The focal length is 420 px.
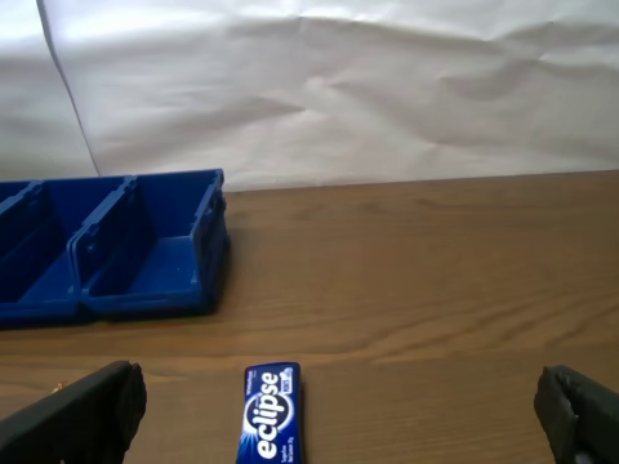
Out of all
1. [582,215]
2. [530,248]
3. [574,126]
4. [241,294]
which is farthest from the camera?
[574,126]

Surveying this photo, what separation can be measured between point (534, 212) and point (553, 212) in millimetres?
24

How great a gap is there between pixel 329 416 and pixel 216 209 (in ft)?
0.756

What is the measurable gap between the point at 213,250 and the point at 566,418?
1.174 ft

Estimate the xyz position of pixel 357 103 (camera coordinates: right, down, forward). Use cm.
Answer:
(6.6, -17.1, 56.1)

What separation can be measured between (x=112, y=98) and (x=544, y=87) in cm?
56.7

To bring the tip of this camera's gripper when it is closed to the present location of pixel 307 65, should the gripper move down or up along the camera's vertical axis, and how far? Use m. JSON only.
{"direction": "up", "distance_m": 0.242}

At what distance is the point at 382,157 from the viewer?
23.62 inches

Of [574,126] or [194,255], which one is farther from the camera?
[574,126]

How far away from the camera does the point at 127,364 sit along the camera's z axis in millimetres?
94

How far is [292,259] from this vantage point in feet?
1.503

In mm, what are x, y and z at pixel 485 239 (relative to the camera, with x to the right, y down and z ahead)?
(202, 8, 468)

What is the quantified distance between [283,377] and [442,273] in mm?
206

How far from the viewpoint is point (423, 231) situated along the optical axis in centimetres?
49.1

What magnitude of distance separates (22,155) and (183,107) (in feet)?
0.748

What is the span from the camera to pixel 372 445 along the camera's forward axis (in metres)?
0.260

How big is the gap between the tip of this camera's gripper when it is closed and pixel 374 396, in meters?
0.215

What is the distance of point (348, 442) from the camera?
264 millimetres

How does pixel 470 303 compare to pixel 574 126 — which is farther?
pixel 574 126

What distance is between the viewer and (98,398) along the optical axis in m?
0.082

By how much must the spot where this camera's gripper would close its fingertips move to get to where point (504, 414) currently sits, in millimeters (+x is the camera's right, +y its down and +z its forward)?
(122, 91, 171)

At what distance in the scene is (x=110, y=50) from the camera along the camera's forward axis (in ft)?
1.721

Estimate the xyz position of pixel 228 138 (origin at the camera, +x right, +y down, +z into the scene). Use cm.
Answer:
(-10.7, -12.6, 58.3)

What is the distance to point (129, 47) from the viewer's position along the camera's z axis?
522 millimetres

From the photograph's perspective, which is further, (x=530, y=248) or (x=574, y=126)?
(x=574, y=126)

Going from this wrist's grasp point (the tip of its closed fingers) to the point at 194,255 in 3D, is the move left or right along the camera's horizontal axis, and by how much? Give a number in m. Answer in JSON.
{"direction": "left", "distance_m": 0.103}

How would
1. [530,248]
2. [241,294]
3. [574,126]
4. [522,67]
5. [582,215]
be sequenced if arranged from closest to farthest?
[241,294]
[530,248]
[582,215]
[522,67]
[574,126]
